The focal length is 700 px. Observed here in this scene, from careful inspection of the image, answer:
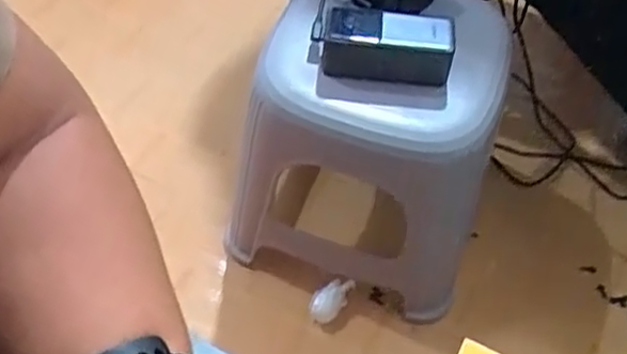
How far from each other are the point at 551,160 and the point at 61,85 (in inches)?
37.97

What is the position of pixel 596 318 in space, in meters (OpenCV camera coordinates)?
(0.385, 0.192, 0.951)

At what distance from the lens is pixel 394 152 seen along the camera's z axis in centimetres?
75.9

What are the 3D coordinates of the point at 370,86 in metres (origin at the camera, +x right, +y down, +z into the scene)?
(0.065, -0.104, 0.801)

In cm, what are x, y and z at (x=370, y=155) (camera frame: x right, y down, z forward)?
(6.2, -2.3, 76.7)

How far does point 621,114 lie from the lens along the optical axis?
1085mm

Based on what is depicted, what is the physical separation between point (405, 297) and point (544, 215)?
27.8cm

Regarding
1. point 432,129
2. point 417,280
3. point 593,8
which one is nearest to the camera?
point 432,129

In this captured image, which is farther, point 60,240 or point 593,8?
point 593,8

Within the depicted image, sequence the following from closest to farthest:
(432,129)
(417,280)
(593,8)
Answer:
(432,129) → (417,280) → (593,8)

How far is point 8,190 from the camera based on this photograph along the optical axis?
28.3 cm

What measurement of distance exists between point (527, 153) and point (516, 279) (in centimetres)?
24.1

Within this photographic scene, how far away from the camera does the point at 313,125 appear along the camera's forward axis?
79.7 centimetres

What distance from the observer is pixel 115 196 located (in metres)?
0.303

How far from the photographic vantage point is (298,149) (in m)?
0.832

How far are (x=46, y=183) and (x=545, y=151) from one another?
0.977m

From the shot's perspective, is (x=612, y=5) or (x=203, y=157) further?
(x=203, y=157)

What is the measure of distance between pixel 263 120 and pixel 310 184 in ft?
0.314

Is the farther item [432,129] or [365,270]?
[365,270]

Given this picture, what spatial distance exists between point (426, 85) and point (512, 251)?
0.340 m

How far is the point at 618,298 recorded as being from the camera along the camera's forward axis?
3.088 feet

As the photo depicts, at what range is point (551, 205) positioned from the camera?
1.021 meters

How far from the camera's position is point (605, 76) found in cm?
106.0
